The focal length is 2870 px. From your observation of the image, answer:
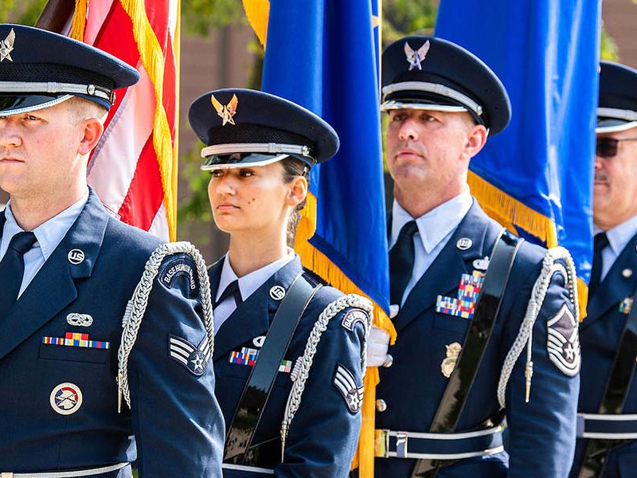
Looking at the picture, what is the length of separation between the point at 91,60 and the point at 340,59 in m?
2.27

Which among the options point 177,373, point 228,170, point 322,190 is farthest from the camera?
point 322,190

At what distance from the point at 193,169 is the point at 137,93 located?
7631 mm

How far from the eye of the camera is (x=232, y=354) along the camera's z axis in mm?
6527

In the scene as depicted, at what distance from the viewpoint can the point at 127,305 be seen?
5658 millimetres

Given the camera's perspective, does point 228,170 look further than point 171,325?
Yes

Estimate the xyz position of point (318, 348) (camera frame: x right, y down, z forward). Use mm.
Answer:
(1, 244, 6407)

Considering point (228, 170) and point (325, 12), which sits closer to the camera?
point (228, 170)

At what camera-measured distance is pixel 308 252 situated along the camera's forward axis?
777cm

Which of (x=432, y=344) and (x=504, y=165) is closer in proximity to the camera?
(x=432, y=344)

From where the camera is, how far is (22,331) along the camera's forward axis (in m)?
5.61

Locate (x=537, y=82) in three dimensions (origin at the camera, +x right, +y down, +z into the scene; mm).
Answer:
(672, -481, 8819)

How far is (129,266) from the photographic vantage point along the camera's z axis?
576cm

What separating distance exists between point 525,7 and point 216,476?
12.0 ft

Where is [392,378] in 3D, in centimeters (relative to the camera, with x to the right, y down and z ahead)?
(19, 36, 744)

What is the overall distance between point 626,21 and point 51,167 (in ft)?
76.2

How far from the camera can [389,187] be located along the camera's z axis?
11966 mm

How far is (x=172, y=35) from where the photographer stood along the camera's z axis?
7.95 m

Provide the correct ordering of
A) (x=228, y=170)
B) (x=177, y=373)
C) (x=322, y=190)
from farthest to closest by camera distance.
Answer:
(x=322, y=190) → (x=228, y=170) → (x=177, y=373)

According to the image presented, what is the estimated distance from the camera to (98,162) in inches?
300

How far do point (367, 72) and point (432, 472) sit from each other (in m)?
1.21

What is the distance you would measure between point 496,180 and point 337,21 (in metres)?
1.08

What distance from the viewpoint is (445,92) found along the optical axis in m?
7.61
